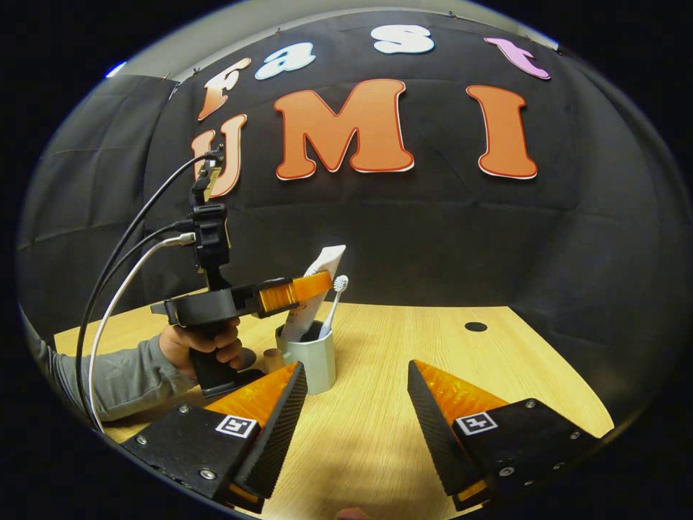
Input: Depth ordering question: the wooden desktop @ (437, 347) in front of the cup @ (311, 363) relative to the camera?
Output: no
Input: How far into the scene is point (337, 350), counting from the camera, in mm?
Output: 377 millimeters
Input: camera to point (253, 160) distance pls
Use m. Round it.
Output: 0.57 meters
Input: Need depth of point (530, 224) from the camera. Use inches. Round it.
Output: 16 inches
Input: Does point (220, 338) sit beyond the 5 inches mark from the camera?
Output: yes
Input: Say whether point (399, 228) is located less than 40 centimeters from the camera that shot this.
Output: no
